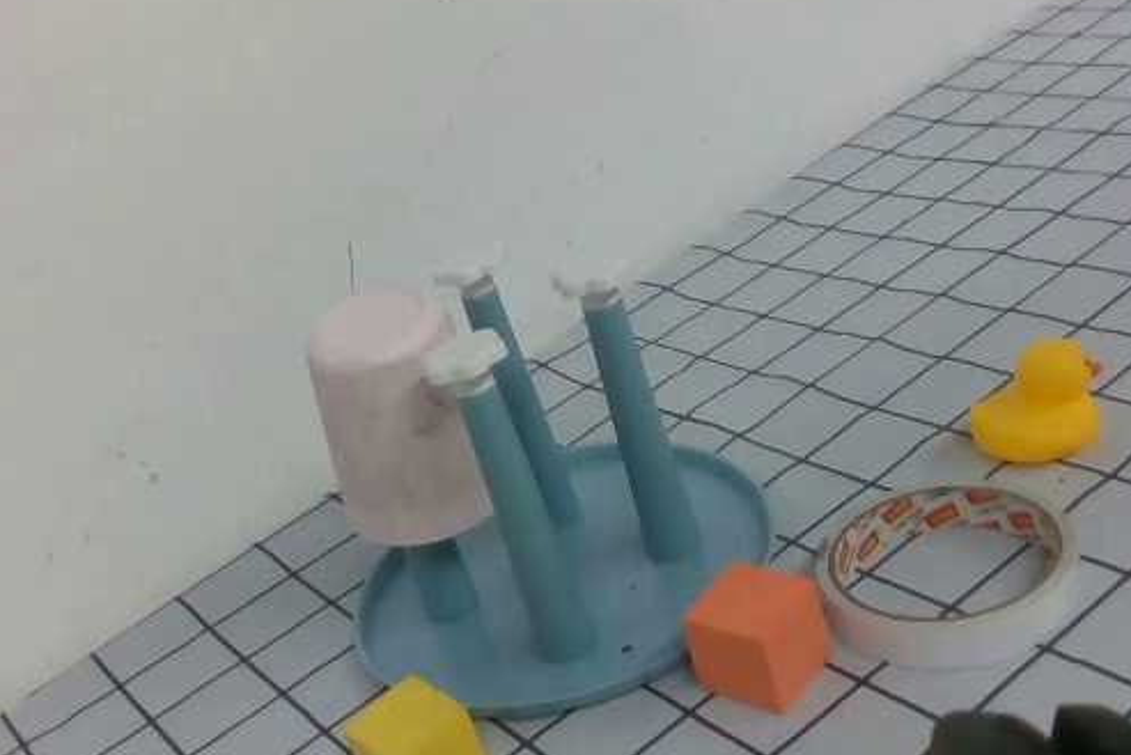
Which side of the duck at pixel [1040, 418] needs a block so the yellow block at pixel [414, 742] can't slide sideways into it, left or right, from the camera's view?
left

Spin the picture a full turn in its own plane. Which side of the yellow block at pixel [414, 742] is the duck at pixel [1040, 418] on then, right or left?
right

